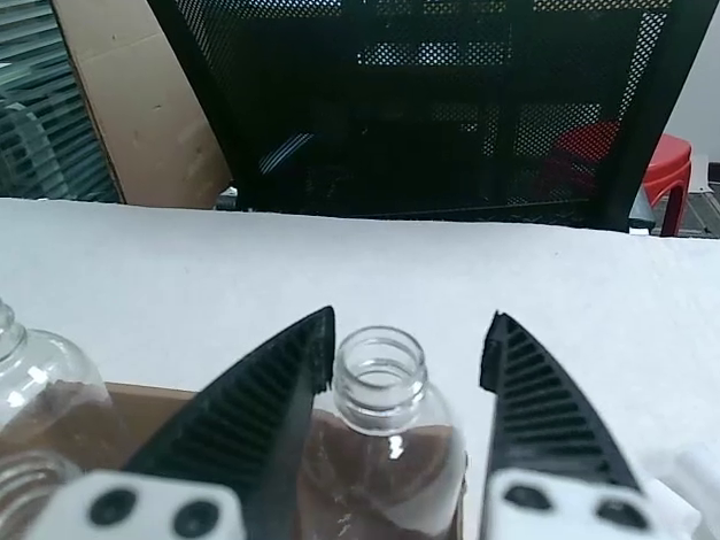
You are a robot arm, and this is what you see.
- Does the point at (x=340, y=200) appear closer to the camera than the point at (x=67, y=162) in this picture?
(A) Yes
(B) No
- A
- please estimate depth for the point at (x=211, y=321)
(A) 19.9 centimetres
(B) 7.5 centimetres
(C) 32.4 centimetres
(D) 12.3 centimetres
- C
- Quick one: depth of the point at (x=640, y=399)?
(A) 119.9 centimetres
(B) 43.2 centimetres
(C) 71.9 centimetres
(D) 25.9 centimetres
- D
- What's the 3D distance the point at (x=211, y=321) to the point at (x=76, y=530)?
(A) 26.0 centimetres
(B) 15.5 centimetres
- A
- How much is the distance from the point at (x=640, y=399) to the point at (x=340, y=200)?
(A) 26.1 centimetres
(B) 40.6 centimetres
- B
